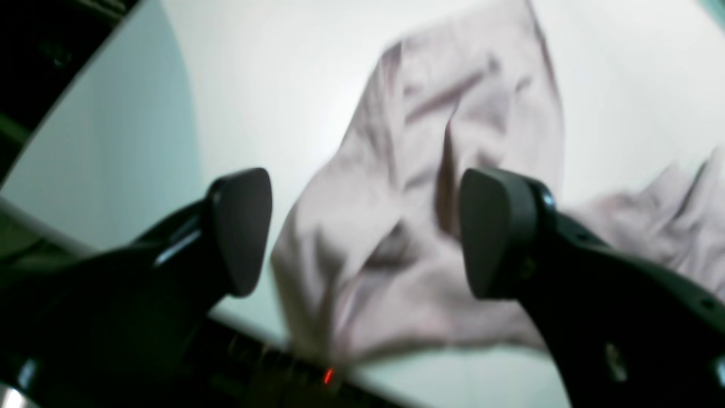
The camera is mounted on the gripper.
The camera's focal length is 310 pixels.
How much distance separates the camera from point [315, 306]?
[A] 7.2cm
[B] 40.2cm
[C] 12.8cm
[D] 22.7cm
[D] 22.7cm
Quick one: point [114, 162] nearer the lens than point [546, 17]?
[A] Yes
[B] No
[A] Yes
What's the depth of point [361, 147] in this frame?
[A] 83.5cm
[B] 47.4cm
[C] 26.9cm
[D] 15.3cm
[C] 26.9cm
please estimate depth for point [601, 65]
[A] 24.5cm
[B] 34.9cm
[B] 34.9cm
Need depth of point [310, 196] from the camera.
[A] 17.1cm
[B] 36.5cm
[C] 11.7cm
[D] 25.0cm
[D] 25.0cm
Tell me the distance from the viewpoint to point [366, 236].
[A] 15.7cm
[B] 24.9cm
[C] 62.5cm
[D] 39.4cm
[B] 24.9cm
